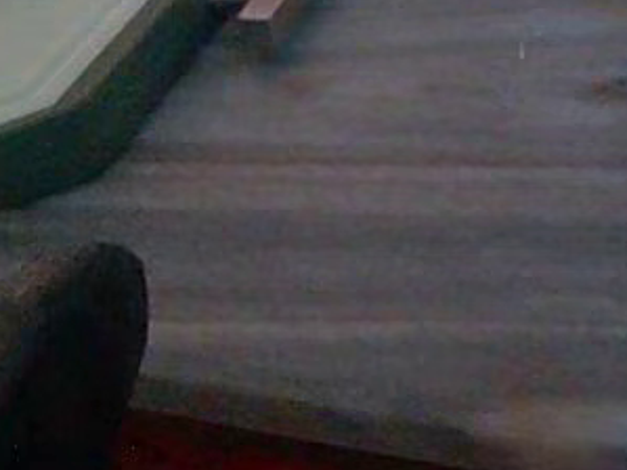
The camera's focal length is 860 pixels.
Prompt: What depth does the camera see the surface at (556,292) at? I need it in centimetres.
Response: 18.1 cm

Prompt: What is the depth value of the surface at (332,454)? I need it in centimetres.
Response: 17.4 cm

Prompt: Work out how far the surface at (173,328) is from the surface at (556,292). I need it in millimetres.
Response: 84 mm

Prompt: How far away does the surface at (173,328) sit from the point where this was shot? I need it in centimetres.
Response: 18.9 cm

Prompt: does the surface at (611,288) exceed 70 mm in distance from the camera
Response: Yep

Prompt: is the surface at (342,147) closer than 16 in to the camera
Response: Yep

